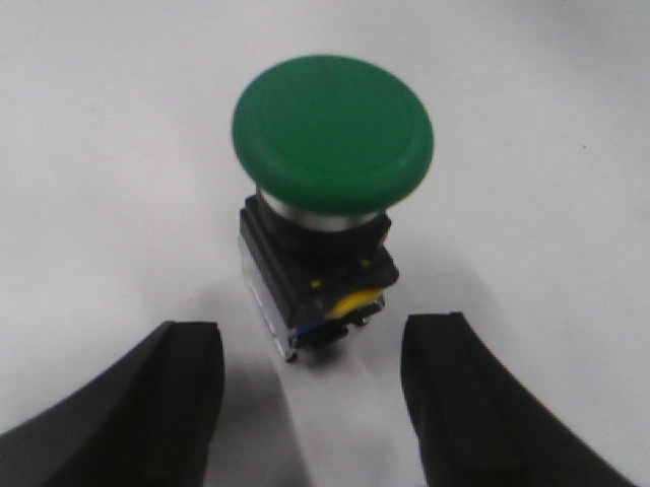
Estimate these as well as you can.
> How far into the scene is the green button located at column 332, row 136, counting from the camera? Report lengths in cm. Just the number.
9.1
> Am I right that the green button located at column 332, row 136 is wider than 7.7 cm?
No
